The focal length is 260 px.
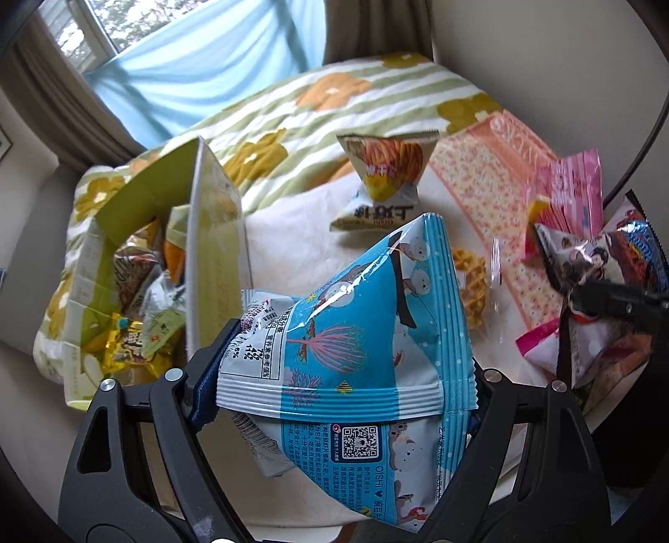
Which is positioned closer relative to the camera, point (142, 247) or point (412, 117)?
point (142, 247)

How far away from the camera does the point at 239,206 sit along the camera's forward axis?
1.127ft

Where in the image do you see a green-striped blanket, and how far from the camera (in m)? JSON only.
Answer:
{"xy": [335, 96], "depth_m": 0.795}

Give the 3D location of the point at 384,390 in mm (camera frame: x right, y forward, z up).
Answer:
(14, 65, -38)

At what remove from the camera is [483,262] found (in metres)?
0.218

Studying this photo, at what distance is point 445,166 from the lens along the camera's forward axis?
313 mm

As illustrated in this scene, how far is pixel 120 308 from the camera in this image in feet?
0.922

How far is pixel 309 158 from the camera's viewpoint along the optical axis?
634 millimetres

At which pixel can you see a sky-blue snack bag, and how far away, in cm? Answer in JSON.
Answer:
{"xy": [360, 334], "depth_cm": 7.4}

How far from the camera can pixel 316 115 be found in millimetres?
759

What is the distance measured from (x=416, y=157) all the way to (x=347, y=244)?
122mm

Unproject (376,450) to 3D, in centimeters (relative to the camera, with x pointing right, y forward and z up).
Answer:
(1.2, 5.7, -5.5)

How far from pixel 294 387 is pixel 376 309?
1.36 inches

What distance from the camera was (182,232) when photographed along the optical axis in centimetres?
25.5

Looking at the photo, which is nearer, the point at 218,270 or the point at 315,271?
the point at 218,270

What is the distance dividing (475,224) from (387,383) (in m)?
0.256

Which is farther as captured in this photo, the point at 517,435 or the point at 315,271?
the point at 315,271

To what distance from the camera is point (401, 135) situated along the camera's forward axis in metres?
0.253

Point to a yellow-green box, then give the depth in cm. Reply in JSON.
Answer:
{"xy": [138, 234], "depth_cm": 28.7}

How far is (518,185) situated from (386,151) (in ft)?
0.649
